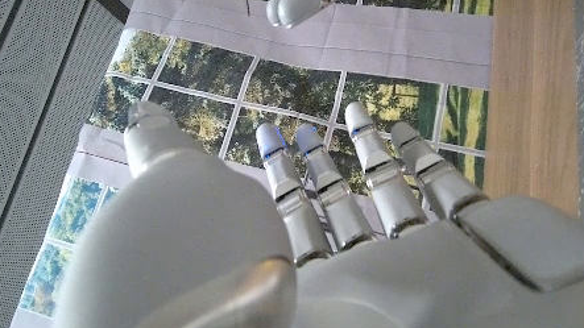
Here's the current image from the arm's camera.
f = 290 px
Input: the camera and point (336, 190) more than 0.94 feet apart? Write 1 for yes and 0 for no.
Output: 0
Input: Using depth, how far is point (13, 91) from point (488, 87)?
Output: ~5.1 feet
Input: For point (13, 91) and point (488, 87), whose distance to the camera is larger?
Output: Point (13, 91)
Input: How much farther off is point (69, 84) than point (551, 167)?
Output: ~3.6 feet
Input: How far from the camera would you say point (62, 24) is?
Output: ~4.4 feet
